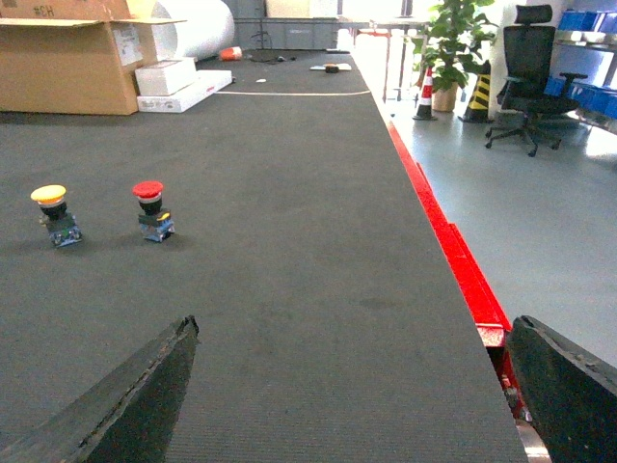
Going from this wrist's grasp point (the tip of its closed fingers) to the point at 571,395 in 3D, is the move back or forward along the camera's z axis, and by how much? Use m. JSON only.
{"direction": "back", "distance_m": 0.022}

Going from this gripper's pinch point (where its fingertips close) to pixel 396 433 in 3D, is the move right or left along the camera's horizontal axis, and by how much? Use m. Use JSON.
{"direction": "right", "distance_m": 0.056}

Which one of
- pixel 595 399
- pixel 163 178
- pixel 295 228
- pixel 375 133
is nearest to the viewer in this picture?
pixel 595 399

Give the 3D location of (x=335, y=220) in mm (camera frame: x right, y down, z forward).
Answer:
(31, -30, 610)

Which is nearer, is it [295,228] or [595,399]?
[595,399]

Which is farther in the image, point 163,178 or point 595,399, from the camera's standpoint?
point 163,178

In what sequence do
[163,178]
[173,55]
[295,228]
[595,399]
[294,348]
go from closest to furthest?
[595,399] → [294,348] → [295,228] → [163,178] → [173,55]

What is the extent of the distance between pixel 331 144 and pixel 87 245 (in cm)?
58.9

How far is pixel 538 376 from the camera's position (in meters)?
0.088

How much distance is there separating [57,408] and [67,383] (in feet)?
0.081

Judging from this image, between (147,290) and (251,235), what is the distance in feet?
0.544

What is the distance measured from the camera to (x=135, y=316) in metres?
0.414

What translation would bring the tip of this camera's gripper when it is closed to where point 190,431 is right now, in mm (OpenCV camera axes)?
(-108, 130, 206)

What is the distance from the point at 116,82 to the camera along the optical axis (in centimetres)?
110.3

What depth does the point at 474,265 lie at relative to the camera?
20.13 inches

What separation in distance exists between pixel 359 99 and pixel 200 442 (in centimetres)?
127.4

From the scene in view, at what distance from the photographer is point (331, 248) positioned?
539 millimetres

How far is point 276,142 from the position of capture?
952mm

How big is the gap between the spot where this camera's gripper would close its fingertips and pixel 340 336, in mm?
301

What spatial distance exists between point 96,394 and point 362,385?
0.302 m

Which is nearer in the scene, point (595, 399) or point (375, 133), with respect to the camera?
point (595, 399)

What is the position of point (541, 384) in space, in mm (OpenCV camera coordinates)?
(51, 33, 87)

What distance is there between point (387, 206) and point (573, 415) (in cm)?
58.7

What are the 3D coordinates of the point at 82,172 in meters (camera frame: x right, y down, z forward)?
(-0.469, -0.136, 0.777)

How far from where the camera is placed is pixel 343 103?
1.307m

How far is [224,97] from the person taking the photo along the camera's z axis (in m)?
1.395

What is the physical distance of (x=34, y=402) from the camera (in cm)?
32.6
